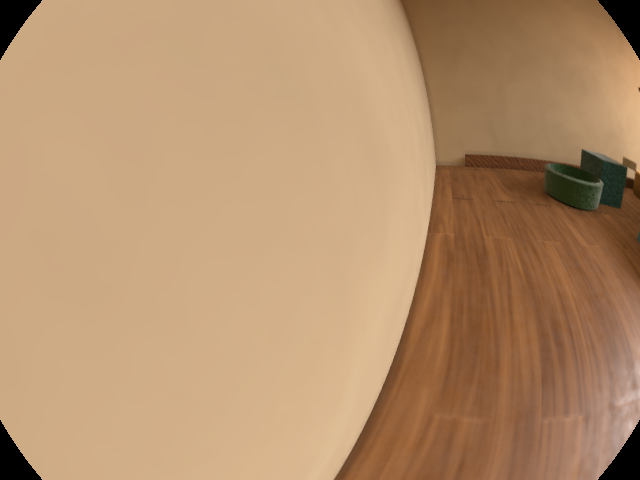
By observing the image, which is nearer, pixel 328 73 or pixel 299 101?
pixel 299 101

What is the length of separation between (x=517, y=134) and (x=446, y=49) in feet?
3.259

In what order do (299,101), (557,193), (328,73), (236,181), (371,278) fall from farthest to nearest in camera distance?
(557,193) → (371,278) → (328,73) → (299,101) → (236,181)

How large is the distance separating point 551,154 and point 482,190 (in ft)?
3.866

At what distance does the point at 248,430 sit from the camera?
0.091 meters

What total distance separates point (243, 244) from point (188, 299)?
3.4 cm

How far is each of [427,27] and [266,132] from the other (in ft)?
7.689

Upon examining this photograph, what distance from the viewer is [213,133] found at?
0.239 feet

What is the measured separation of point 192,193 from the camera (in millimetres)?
69

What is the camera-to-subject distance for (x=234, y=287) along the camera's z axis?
89 mm

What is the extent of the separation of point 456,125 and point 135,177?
2.257 meters

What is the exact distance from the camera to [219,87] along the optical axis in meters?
0.070

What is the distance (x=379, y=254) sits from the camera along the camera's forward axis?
0.265 metres

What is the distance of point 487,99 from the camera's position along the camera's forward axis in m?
1.274

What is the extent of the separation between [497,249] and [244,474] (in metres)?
0.985

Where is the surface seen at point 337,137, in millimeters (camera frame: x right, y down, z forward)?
(13, -78, 157)

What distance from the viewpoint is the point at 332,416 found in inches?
7.57

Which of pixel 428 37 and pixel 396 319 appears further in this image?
pixel 428 37

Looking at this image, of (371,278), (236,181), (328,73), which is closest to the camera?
(236,181)

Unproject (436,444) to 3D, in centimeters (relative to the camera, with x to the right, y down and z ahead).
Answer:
(23.0, 40.5, 25.8)

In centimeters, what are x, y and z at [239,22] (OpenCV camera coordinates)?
(-4.0, -10.9, 6.7)

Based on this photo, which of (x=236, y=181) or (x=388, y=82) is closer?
(x=236, y=181)

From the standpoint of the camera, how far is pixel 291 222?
119 mm
